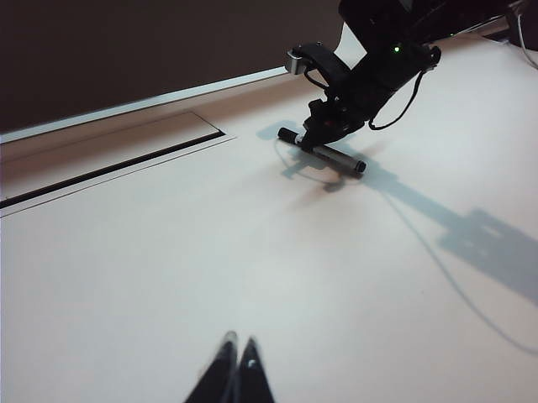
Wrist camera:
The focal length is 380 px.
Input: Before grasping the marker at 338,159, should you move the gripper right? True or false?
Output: True.
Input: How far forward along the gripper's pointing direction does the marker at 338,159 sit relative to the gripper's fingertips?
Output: 419 mm.
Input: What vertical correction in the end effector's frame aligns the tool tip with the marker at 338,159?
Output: Down: 120 mm.
